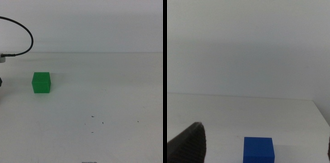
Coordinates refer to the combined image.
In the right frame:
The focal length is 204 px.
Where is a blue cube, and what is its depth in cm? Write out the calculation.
Pixel: (259, 149)
Edge pixels: (243, 149), (273, 149)
Apparent size = 273 - 243 = 30 px
Physical size ≈ 5.0 cm
Distance = focal length · physical size / apparent size = 204 · 5.0 / 30 = 34.0 cm
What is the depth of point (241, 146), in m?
0.42
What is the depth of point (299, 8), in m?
0.59
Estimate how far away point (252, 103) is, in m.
0.63
